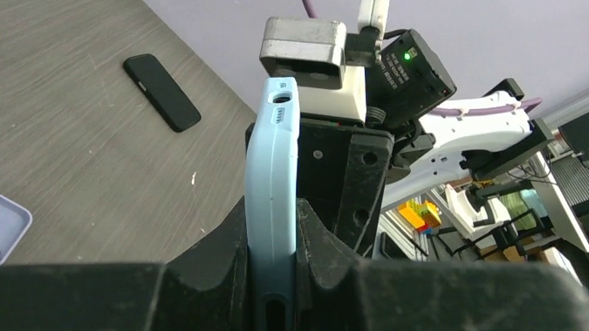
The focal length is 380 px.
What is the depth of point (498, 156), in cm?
49.2
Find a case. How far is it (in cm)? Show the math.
Pixel: (272, 197)
Opposite edges: (245, 219), (295, 220)
Size in pixels = sqrt((295 - 245)^2 + (220 - 219)^2) = 50 px
Actual size: about 1.2 cm
Depth = focal length * actual size / size in pixels = 380 * 1.2 / 50 = 9.1 cm
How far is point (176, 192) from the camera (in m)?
0.575
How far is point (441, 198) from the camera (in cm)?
123.7
